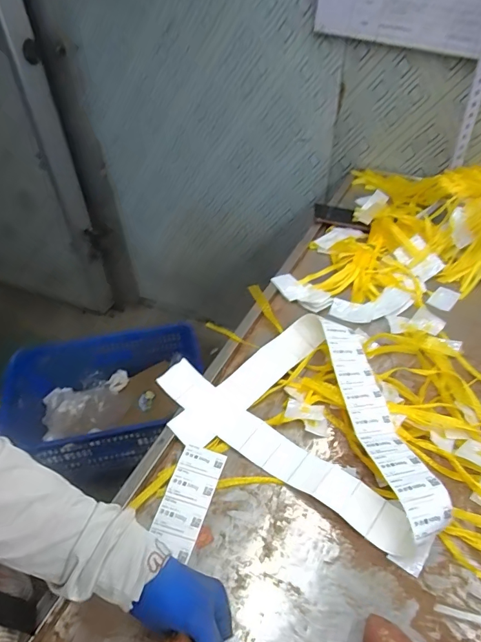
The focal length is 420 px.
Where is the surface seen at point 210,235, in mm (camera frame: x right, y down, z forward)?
(-106, -312, 1613)

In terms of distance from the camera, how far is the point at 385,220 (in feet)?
3.111

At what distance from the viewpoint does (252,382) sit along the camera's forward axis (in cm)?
66.2

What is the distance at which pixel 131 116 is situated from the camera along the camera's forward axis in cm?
146.8

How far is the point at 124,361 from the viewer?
1511 millimetres

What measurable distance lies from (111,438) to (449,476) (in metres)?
0.951

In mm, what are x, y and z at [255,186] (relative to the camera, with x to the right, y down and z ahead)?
(59, -453, 1482)

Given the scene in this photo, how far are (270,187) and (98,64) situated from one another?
0.630 m

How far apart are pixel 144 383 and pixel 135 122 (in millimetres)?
875

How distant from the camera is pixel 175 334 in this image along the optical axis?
1.529 meters

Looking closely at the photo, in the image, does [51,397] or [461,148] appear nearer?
[461,148]

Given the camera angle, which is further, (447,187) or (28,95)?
(28,95)

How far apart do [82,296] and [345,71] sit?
49.23 inches

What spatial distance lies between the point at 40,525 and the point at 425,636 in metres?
0.412

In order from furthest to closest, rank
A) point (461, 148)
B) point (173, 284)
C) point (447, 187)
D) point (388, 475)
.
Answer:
point (173, 284) > point (461, 148) > point (447, 187) > point (388, 475)

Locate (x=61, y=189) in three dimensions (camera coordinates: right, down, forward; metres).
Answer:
(-0.615, -0.444, 1.547)

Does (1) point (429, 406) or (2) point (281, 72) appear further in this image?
(2) point (281, 72)

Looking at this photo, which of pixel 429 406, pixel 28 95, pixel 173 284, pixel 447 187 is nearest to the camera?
pixel 429 406

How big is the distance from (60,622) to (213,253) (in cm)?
134.0

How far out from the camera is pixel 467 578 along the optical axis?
0.446 meters

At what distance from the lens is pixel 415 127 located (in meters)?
1.166

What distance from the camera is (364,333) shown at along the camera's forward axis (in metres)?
0.741

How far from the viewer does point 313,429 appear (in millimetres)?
594
